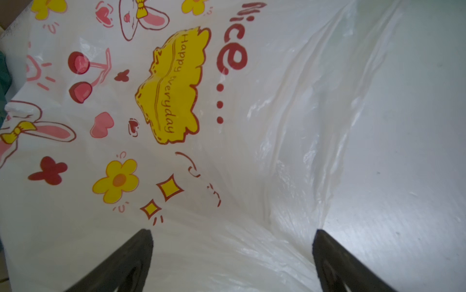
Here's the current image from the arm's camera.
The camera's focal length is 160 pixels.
Prompt: My fingers vs the bag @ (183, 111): how far apart, left to right?
Response: About 54 mm left, I think.

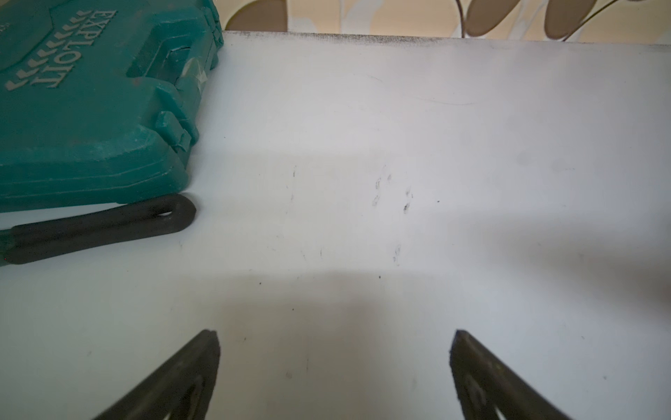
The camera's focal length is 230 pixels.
Prompt: My fingers vs the teal tool case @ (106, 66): how far apart, left to right?
Response: About 175 mm left, I think.

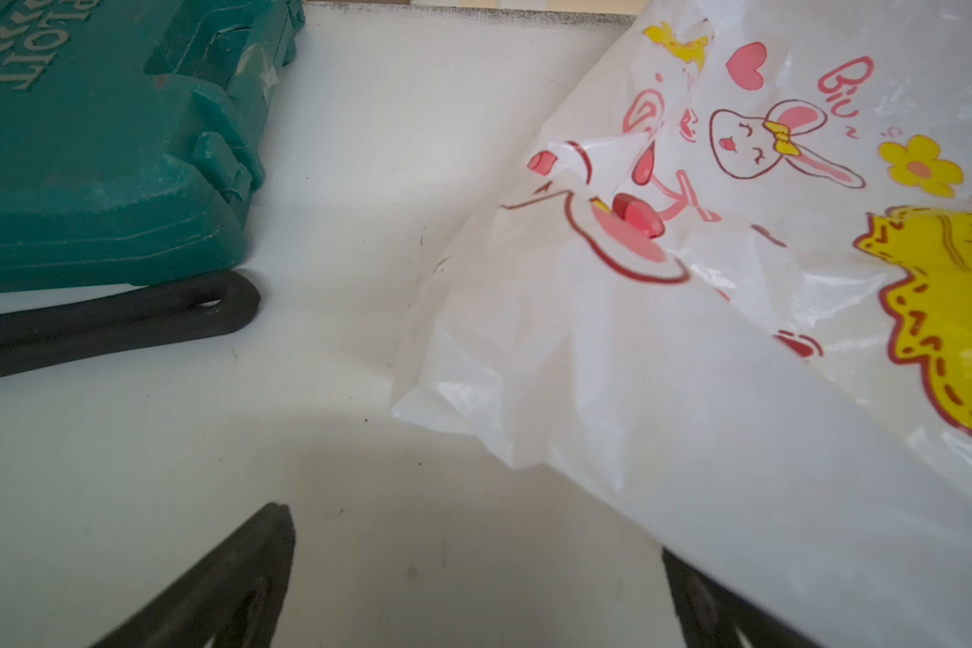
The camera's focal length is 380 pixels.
Prompt: My fingers vs the teal tool case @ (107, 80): how far apart, left to right?
Response: About 160 mm left, I think.

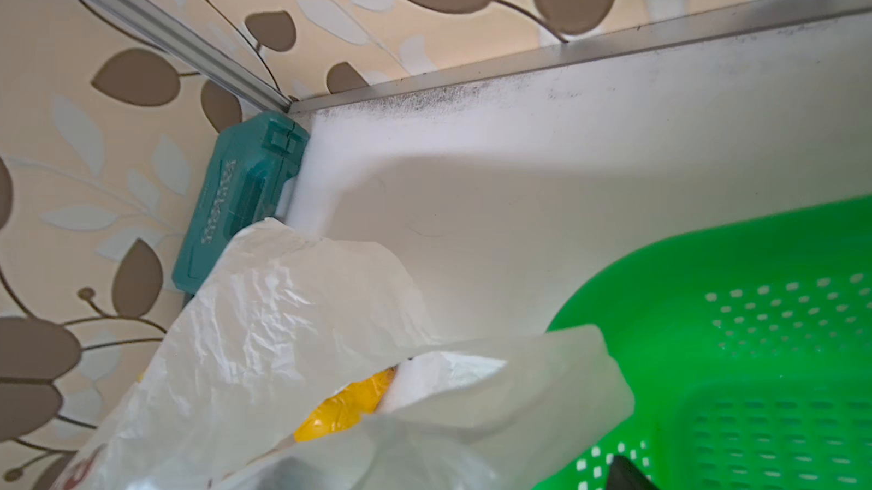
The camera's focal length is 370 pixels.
Prompt: My fingers vs the green basket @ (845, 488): how far apart, left to right?
Response: About 162 mm right, I think.

